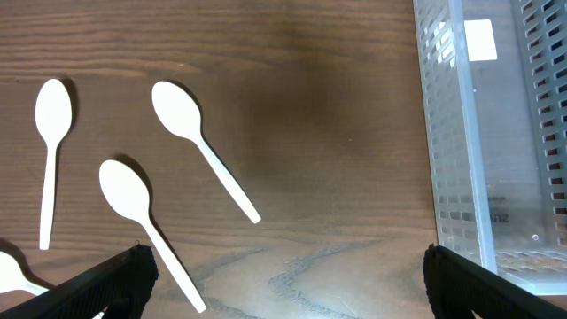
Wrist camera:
Query: If the image were rotated a full 360 degrees, which side would the white plastic utensil at x=54, y=112 be on, left or right?
a) left b) right
Result: a)
Query: Which direction, right or left as seen in the image, should the white plastic utensil at x=54, y=112 be nudged to get it farther from the white spoon at x=175, y=107?
a) left b) right
Result: a)
Query: Suppose the lens faces north horizontally: is the white spoon at x=175, y=107 more to the east or west of the image centre?
a) west b) east
Result: a)
